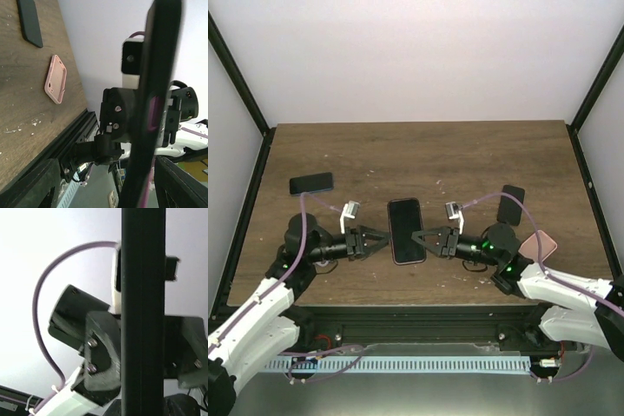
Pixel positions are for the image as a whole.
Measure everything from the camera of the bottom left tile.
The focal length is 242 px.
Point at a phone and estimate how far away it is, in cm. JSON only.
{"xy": [142, 302], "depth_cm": 7.1}
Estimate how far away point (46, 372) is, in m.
0.739
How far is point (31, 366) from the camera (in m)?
0.734
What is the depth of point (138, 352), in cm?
7.2
